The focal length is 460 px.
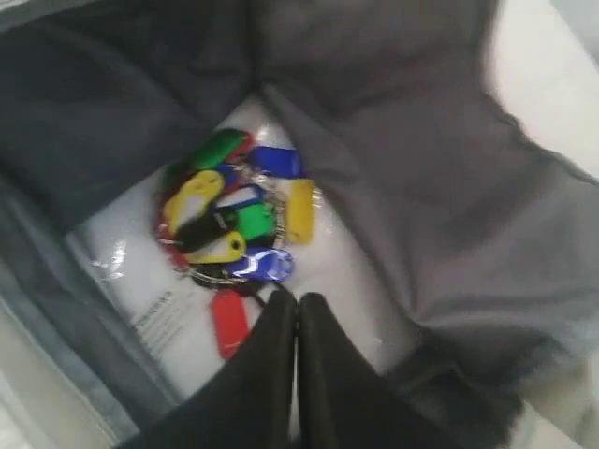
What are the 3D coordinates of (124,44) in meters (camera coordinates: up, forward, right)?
(0.087, 0.252, -0.095)

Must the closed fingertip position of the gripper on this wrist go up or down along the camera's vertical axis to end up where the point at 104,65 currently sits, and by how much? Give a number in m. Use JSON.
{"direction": "up", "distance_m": 0.106}

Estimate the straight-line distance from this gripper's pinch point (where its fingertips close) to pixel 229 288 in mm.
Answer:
196

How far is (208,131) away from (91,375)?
6.29 inches

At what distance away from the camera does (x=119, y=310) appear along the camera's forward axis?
0.950 feet

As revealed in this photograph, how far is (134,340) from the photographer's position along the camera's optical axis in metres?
0.276

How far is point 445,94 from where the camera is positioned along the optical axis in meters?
0.363

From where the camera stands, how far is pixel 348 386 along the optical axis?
0.248 ft

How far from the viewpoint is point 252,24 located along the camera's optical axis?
0.291 metres

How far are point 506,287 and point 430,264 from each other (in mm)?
47

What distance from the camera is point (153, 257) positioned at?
30.5 centimetres

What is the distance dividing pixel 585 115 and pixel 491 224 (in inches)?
9.35

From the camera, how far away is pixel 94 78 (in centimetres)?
24.7

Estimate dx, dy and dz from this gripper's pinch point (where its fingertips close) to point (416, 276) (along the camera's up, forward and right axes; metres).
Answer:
(-0.014, 0.174, 0.075)

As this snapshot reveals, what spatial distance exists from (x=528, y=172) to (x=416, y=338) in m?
0.148

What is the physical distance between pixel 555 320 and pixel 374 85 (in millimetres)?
195

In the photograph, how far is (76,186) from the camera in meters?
0.260

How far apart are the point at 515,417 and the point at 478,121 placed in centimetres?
21.2

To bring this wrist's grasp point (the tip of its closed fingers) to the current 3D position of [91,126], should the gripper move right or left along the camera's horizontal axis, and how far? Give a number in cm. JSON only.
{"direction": "left", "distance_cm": 11.3}

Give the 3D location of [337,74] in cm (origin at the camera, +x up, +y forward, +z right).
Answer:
(9.1, 32.5, 2.7)

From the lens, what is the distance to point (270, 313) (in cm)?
10.1

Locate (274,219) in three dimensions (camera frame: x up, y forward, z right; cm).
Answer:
(-1.1, 32.9, -1.7)
